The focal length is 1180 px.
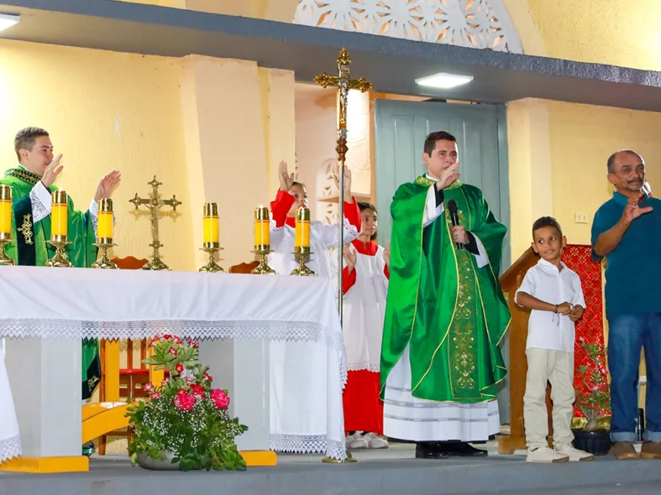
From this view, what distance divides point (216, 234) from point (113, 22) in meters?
2.47

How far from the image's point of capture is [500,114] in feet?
36.4

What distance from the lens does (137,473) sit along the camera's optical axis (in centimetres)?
583

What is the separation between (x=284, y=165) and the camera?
7.84 meters

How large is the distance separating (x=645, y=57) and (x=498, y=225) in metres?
4.83

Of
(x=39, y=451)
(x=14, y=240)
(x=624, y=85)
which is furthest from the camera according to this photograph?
(x=624, y=85)

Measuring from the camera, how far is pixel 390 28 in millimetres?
10163

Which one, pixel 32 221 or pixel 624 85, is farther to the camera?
pixel 624 85

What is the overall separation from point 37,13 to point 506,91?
441cm

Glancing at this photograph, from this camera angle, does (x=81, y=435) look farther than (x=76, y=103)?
No

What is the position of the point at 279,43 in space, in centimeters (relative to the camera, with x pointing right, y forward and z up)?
(-38, 882, 153)

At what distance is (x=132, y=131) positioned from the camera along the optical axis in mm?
9115

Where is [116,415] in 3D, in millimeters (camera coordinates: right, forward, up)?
(-1205, 6643, -948)

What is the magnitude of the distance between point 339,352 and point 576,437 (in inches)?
79.2

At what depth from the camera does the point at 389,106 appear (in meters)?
10.7

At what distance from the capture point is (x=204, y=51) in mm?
9075

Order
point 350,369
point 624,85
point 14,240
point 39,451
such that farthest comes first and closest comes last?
point 624,85
point 350,369
point 14,240
point 39,451

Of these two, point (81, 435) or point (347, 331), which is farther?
point (347, 331)

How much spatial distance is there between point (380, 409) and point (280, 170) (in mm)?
1984

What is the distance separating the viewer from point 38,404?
578cm

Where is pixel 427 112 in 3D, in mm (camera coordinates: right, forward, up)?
(892, 10847, 1235)

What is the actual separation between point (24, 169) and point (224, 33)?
213 centimetres

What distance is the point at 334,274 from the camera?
28.9ft
